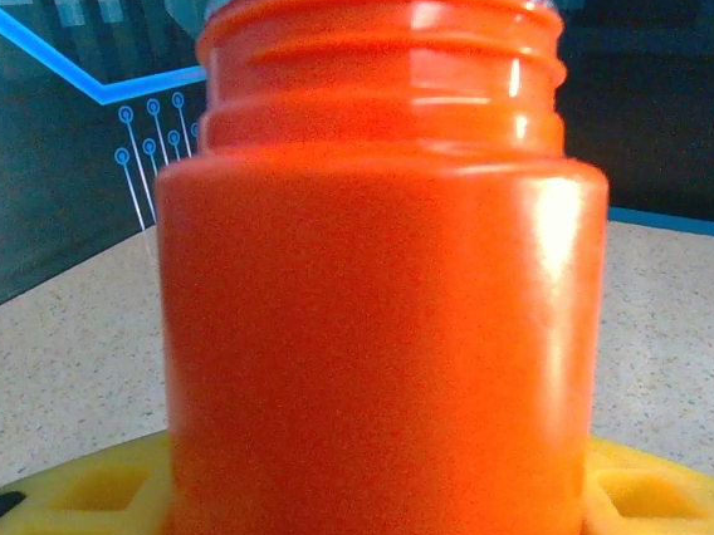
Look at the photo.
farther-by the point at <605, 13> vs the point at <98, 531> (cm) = 45.1
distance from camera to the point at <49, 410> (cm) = 32.3
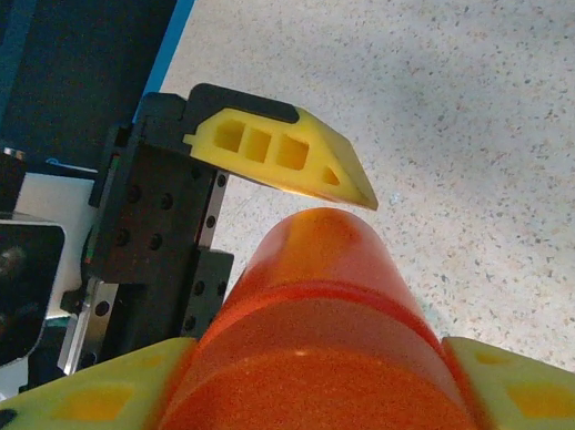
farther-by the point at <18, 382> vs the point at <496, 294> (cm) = 18.4
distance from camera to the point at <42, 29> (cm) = 60.6
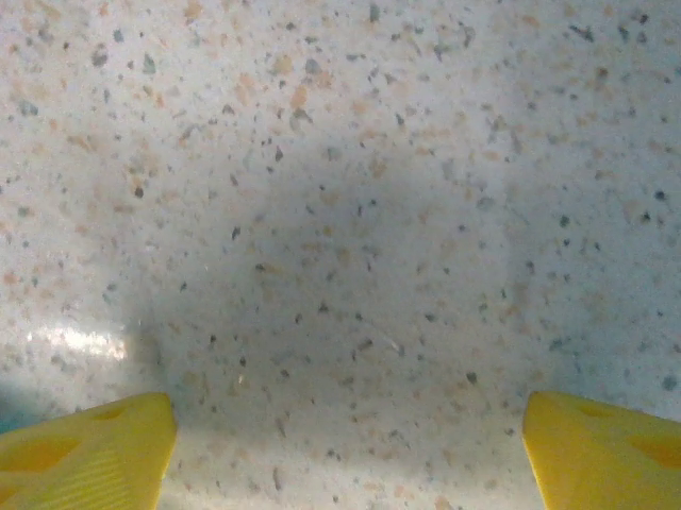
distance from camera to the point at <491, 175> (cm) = 8.7
